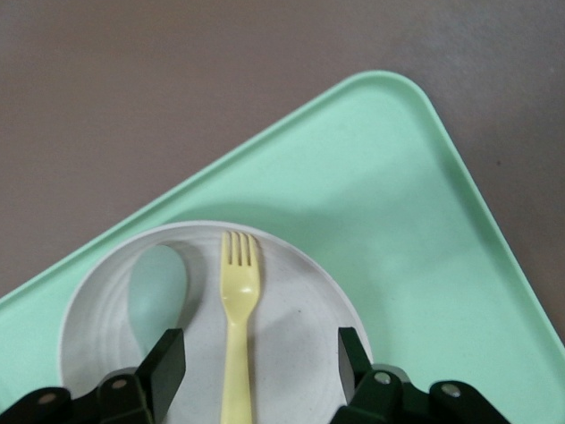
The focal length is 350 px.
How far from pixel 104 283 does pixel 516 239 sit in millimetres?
259

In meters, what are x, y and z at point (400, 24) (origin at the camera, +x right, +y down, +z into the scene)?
(0.069, -0.110, 0.201)

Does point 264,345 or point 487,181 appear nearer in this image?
point 487,181

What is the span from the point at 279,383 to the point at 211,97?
19.2 centimetres

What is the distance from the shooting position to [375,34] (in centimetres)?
20.3

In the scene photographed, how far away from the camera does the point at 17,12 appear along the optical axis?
22.1cm

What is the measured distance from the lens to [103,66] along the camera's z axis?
8.67 inches

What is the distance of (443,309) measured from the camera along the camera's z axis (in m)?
0.217

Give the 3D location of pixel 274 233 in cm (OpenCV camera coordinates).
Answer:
(-0.5, 1.4, 22.2)

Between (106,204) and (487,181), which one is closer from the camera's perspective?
(487,181)

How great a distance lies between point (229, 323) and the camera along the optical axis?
0.732 ft

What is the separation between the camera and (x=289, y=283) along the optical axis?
0.221 meters

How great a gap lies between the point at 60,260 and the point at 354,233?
0.203 m

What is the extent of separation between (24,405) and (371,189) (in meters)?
0.185

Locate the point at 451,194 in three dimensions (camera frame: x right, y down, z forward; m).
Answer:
(0.102, -0.011, 0.208)

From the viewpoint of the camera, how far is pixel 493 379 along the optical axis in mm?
219

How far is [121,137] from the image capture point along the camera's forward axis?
0.739 ft

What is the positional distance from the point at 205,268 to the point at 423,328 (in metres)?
0.146

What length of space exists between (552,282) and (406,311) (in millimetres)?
91

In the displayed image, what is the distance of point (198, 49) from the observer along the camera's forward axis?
213 mm
